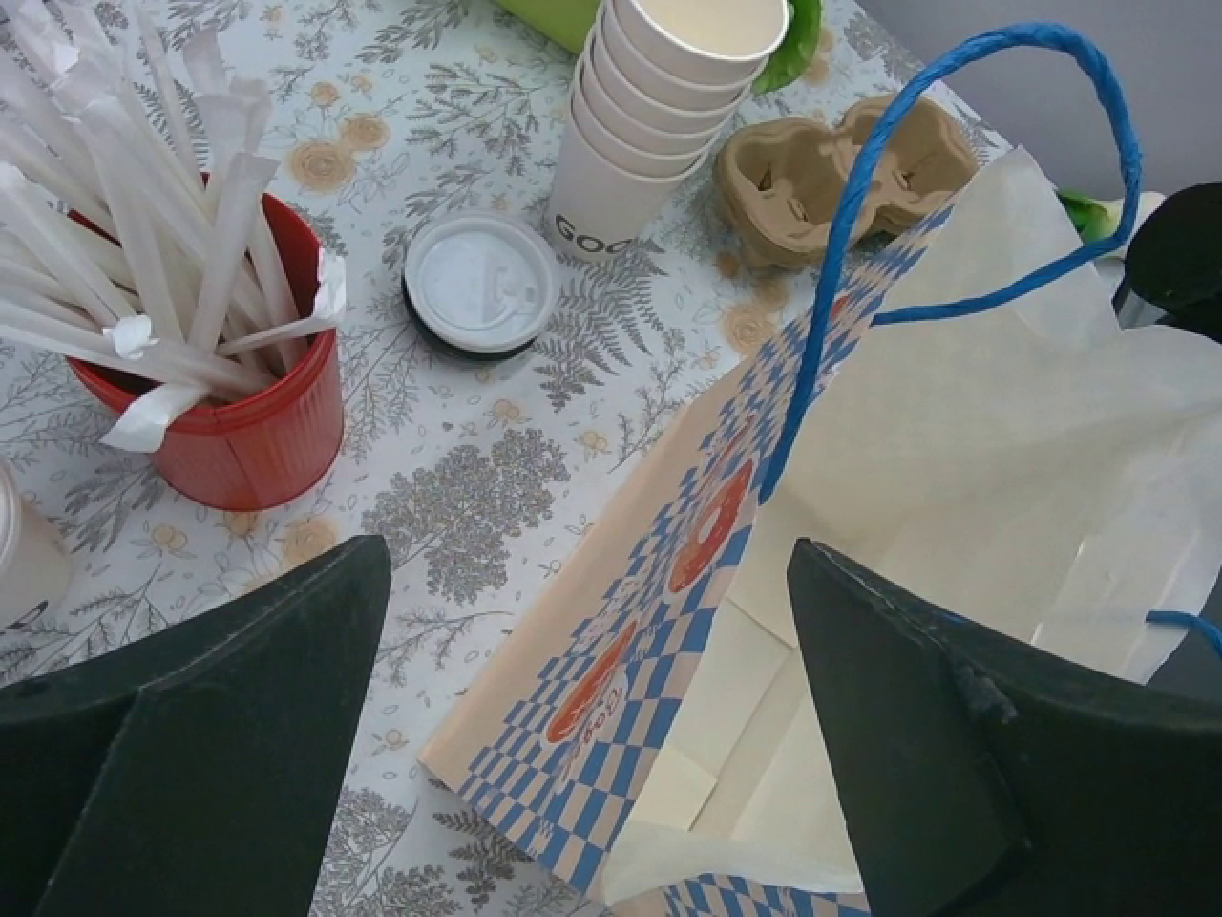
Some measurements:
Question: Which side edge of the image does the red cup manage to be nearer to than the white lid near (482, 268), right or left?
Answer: left

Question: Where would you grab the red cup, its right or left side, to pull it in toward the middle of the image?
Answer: right

